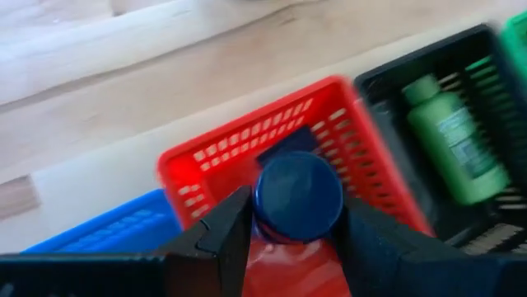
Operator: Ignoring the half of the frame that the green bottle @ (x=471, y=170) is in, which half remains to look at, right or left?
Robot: Left.
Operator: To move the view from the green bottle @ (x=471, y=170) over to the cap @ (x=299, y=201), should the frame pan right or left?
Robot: Left.
